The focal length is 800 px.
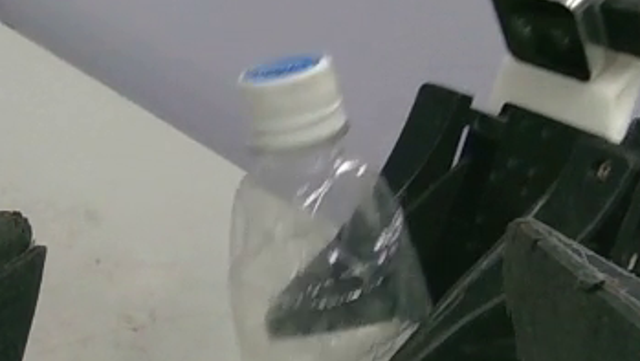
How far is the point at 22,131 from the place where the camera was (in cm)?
75.8

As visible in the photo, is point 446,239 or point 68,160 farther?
point 68,160

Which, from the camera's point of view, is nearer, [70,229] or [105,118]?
[70,229]

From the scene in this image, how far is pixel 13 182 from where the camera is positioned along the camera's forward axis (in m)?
0.701

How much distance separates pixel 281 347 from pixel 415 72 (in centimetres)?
57.6

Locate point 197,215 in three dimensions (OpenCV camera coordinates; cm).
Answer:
(-12.0, 3.3, 76.7)

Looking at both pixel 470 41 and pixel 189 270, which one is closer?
pixel 189 270

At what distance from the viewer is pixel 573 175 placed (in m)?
0.280

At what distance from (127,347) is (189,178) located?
0.230 metres

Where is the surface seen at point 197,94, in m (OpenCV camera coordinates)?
(-0.141, -0.099, 0.902)

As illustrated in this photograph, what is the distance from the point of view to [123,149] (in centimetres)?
79.7

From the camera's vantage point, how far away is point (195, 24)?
2.843 ft

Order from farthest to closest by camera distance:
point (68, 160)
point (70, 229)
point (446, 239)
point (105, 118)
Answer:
point (105, 118) > point (68, 160) > point (70, 229) > point (446, 239)

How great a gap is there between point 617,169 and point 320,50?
22.92 inches

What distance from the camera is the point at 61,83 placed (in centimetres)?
84.0

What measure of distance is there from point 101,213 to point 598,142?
52.9 cm

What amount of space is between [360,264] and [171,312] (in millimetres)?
435

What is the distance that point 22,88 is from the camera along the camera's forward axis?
80.8 centimetres

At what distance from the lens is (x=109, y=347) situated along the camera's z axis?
0.609 metres

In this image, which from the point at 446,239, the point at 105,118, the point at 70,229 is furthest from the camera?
the point at 105,118

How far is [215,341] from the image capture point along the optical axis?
2.153 feet

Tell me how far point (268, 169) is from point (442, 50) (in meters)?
0.574

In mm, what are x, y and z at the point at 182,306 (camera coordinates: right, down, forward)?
(-116, 105, 669)
